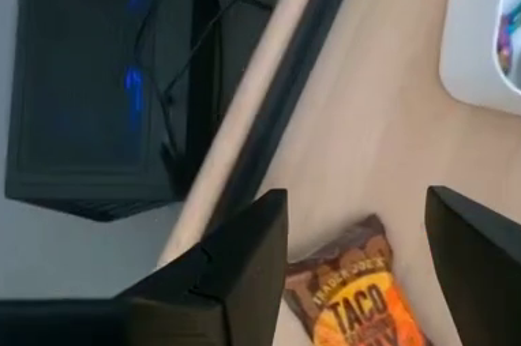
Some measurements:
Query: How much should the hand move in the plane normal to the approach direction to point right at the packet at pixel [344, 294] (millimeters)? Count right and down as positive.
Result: (8, 133)
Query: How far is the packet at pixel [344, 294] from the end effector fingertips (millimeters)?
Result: 179
